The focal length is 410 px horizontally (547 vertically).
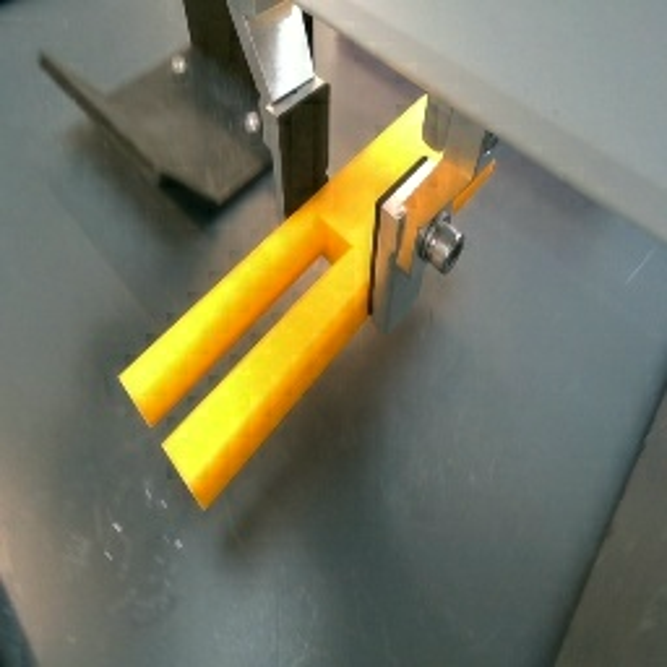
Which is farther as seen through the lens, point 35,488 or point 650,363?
point 650,363

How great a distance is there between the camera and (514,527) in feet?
0.49

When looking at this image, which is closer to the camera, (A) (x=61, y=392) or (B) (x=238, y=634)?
(B) (x=238, y=634)

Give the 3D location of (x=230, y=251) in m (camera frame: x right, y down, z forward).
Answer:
(-0.050, -0.032, 0.213)

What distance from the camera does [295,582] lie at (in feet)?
0.47

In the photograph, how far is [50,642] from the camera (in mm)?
133

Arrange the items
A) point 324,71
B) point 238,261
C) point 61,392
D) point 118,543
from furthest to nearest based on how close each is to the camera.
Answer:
point 324,71 > point 238,261 > point 61,392 > point 118,543

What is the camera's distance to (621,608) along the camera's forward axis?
12.4 cm

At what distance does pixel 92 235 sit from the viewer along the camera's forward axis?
218 mm

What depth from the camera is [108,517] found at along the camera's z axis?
15.1 centimetres

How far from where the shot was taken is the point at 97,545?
0.482 feet

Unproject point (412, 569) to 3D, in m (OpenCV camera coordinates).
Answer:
(0.031, 0.063, 0.144)

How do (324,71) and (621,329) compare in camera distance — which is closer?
(621,329)

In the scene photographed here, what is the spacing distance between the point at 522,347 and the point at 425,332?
44 millimetres

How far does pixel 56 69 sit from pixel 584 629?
30.7 cm

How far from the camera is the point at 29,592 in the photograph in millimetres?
140

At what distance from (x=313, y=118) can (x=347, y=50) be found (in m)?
0.19

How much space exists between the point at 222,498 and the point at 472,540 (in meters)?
0.09

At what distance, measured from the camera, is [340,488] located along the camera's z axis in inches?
6.17

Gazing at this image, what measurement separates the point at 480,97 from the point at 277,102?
91mm

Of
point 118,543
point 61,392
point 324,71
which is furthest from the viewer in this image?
point 324,71

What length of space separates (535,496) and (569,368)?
0.05 meters

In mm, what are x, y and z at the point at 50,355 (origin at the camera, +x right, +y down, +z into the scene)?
(-125, 8, 184)
